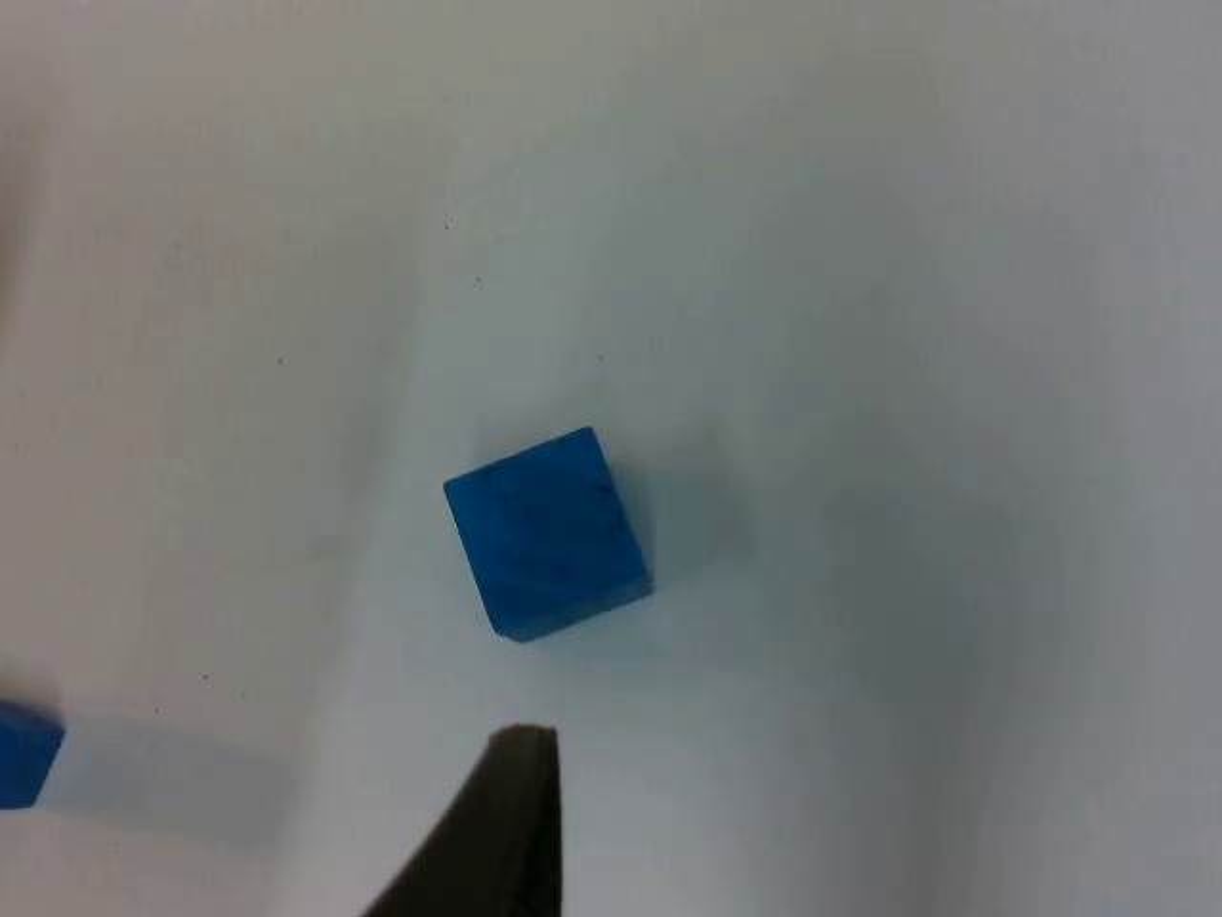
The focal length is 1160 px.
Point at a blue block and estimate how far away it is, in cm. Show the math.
Pixel: (554, 553)
Endpoints: (473, 566), (620, 509)
Size in pixels = √((620 − 473)² + (566 − 509)²) = 158 px
Actual size ≈ 4.7 cm
Distance = focal length × actual size / size in pixels = 1160 × 4.7 / 158 = 34.5 cm
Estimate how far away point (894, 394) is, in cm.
39.8
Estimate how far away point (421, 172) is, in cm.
43.0
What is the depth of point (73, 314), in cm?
42.9
